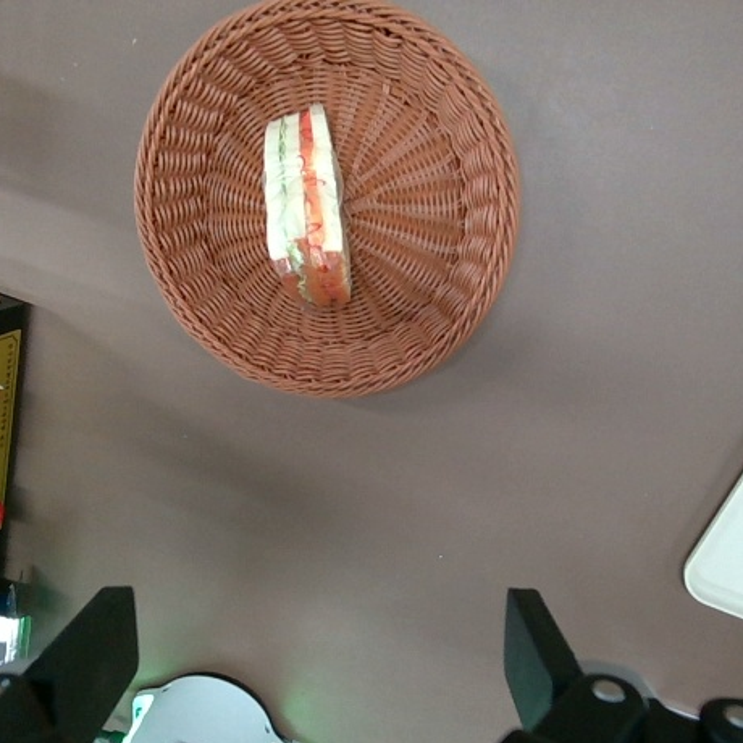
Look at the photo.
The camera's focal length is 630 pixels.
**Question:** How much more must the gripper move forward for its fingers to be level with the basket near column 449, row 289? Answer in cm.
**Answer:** 36.0 cm.

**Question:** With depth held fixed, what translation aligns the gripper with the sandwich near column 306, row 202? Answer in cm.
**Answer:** 3.1 cm to the left, 13.7 cm up.

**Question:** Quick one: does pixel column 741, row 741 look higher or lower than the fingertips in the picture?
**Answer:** Lower.

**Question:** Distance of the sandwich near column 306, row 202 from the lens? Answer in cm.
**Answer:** 42.1 cm.

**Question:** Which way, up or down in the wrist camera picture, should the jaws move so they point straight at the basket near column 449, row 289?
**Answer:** Up.

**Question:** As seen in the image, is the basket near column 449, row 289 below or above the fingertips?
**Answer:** Above.

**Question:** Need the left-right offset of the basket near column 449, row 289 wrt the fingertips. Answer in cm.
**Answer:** 7.6 cm to the right.

